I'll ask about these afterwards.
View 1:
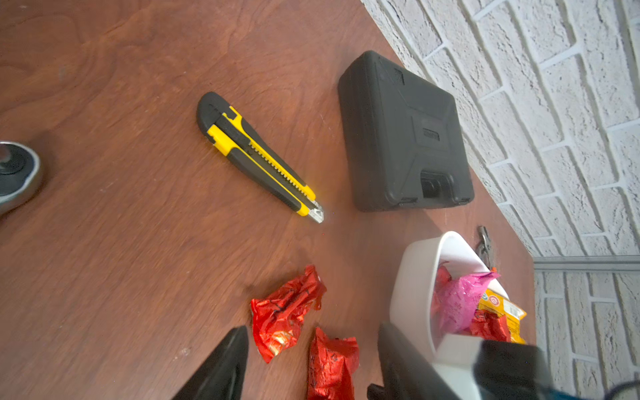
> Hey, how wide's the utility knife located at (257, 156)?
3.7cm
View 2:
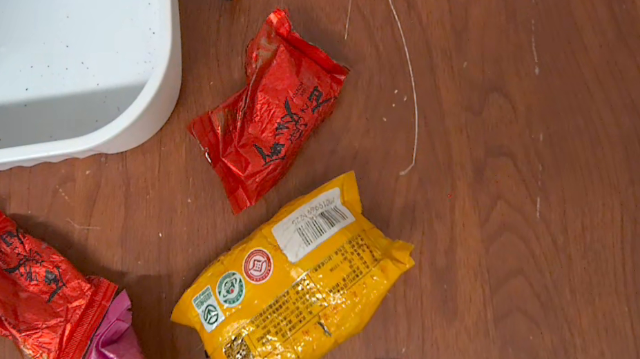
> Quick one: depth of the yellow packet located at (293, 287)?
22.2cm
